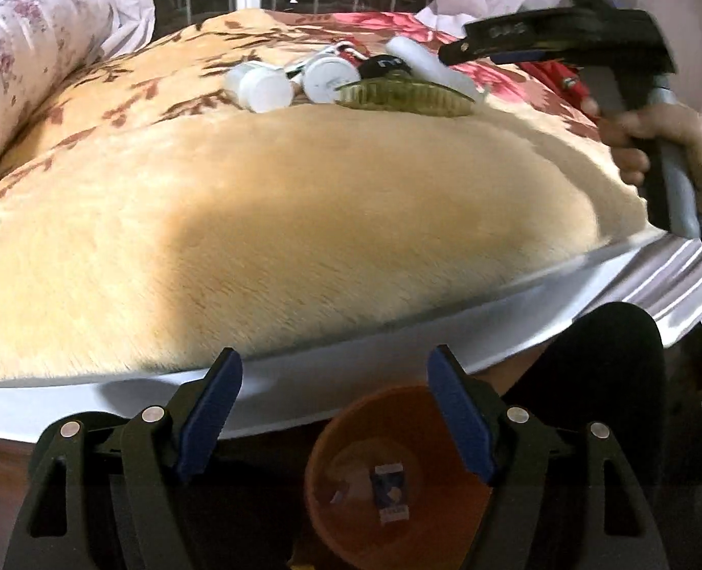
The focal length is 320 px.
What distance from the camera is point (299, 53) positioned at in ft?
1.084

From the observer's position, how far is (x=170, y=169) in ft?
0.455

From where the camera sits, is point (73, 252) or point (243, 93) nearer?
point (73, 252)

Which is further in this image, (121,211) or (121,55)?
(121,55)

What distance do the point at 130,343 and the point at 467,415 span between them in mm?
135

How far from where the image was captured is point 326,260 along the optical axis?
132 mm

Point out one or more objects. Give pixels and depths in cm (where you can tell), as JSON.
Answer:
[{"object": "yellow-green comb", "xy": [406, 95], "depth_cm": 20.1}, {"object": "small printed packet", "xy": [390, 491]}, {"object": "tan blanket", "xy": [284, 228], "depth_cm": 13.0}]

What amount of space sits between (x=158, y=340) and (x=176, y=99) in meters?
0.250

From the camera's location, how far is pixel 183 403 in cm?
7.7

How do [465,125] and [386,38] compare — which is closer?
[465,125]

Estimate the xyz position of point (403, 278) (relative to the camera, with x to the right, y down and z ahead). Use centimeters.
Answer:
(2.4, -0.3, 14.5)

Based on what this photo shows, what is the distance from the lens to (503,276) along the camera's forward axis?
0.170 m

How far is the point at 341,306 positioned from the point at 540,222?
13.0 cm

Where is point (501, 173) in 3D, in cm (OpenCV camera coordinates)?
(9.1, -6.6, 16.4)

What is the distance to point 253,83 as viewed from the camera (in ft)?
0.624

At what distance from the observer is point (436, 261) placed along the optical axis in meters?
0.147

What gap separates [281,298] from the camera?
12.9cm

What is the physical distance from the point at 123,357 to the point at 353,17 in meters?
0.772
